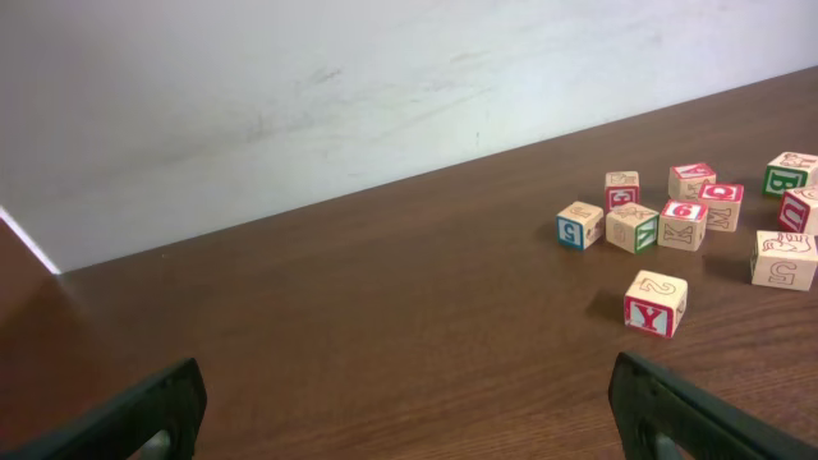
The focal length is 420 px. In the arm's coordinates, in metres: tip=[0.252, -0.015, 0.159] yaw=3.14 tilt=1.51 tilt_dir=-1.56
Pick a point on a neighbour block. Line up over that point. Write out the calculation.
Neighbour block: pixel (785, 254)
Spot straight below the gripper: below the picture
Error right in the picture ≈ 0.231 m
Error up in the picture ≈ 0.171 m
Picture right, in the arm's axes = (cos(yaw), sin(yaw)) = (cos(3.14), sin(3.14)) = (-1.000, 0.002)
Picture up, in the arm's axes = (-sin(yaw), cos(yaw)) = (-0.002, -1.000)
Move = error right × picture right + error up × picture up = 0.231 × (-1.000, 0.002) + 0.171 × (-0.002, -1.000) = (-0.231, -0.171) m
New position = tip + move = (0.252, -0.015) + (-0.231, -0.171) = (0.021, -0.186) m
Distance to move = √((-0.231)² + (-0.171)²) = 0.287 m
Lined up to begin with (within 0.02 m)? 0.287 ≥ 0.02, so no
